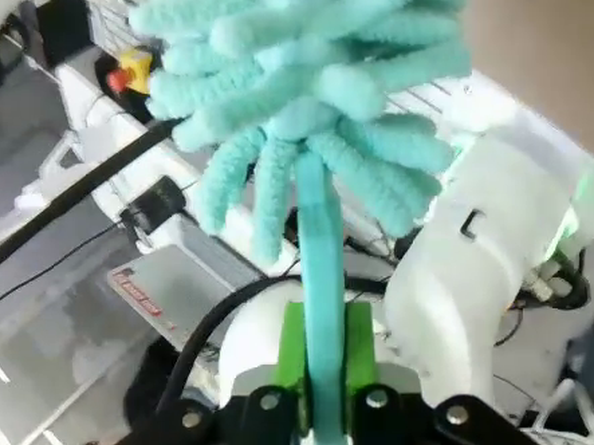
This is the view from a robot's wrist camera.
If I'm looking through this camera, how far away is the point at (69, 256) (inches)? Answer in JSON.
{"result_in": 115.9}
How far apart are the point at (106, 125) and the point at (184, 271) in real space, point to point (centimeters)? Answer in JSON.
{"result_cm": 38.1}
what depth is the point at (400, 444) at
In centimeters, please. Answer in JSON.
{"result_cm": 8.9}
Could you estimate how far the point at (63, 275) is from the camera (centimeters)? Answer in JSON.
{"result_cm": 288.1}
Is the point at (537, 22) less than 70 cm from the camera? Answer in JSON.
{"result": true}
